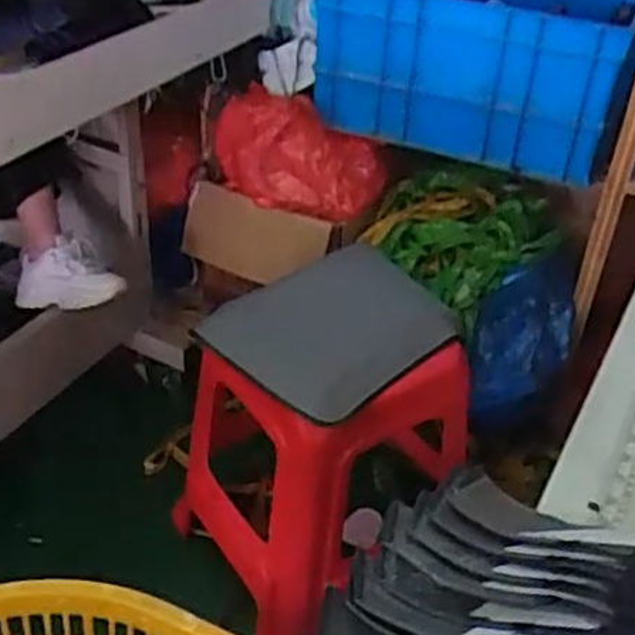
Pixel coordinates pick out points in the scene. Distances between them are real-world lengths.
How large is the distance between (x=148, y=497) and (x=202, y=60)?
86.9 centimetres

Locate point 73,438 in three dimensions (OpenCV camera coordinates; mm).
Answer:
(-494, 244, 1702)

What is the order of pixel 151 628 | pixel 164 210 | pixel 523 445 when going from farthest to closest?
pixel 164 210, pixel 523 445, pixel 151 628

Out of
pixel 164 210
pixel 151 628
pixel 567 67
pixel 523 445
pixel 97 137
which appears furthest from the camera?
pixel 164 210

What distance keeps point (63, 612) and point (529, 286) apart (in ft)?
3.481

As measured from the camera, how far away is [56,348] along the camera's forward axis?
161.2 centimetres

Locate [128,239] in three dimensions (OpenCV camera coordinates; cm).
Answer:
(-41.6, -17.2, 184.0)

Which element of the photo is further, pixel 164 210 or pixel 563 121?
pixel 164 210

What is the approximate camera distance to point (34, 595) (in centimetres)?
82.1

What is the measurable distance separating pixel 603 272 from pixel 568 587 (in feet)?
3.794

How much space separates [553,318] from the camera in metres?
1.569

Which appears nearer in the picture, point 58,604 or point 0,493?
point 58,604

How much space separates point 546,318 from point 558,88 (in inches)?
18.53

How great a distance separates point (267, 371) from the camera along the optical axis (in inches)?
61.76

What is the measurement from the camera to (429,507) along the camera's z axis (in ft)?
1.634

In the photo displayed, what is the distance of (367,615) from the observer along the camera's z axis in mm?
445

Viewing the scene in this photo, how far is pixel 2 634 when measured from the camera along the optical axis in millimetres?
827

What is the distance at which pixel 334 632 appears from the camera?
45.1cm

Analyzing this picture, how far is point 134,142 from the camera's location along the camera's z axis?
2.133m

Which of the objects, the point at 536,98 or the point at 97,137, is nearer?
the point at 536,98

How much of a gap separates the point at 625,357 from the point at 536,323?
0.809m

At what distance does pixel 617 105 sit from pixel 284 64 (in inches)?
27.30

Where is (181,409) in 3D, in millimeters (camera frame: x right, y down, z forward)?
(-310, 209, 1916)
